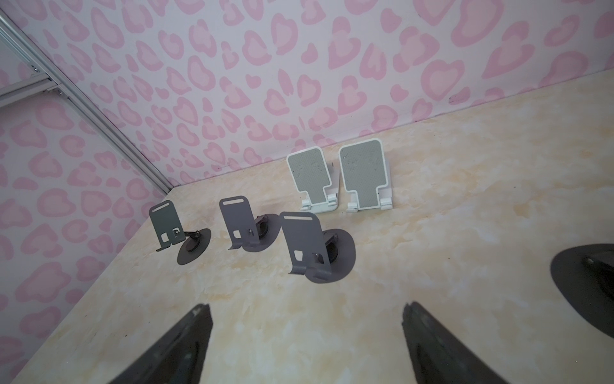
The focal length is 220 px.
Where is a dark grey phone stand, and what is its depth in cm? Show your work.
Position in the image: (322, 271)
Endpoints: (315, 215), (325, 282)
Span in pixels = √((325 − 315)² + (282 − 215)²) = 68 px
Real span ≈ 8.3 cm
Distance = focal length × real span ÷ span in pixels = 220 × 8.3 ÷ 68 = 26.9 cm
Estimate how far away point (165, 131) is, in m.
0.657
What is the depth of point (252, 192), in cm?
52.8
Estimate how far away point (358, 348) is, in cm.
22.7
